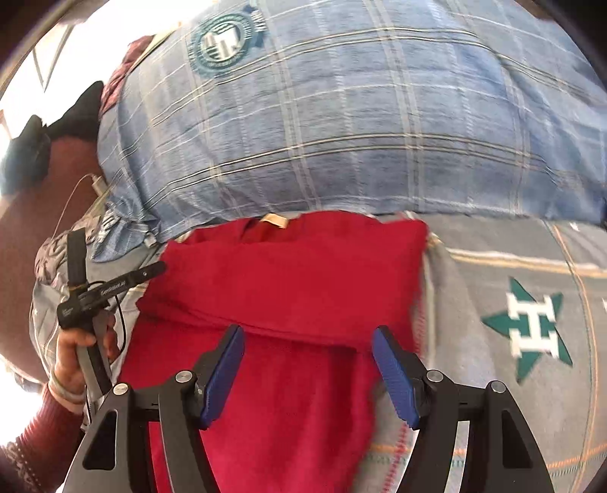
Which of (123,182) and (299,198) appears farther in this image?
(123,182)

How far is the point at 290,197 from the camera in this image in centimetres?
35.0

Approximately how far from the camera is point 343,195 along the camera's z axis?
0.320 metres

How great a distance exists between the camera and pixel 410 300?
17.3 cm

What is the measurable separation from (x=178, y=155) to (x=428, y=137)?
0.417 metres

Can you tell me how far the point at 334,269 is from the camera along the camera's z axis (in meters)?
0.210

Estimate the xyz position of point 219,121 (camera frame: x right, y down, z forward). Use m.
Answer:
(-0.137, -0.233, 0.303)

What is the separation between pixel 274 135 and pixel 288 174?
0.063 metres

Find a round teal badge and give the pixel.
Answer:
(224, 42)

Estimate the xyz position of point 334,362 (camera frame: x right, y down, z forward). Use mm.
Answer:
(23, 74, 168)

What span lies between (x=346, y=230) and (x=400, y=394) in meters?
0.220

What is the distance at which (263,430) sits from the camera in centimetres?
15.0

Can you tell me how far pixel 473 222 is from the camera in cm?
23.7

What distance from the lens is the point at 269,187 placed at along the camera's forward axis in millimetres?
346

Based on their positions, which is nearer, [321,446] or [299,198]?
[321,446]

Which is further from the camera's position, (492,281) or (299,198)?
(299,198)

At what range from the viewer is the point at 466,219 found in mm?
246

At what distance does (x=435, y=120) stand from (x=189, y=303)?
0.370 metres
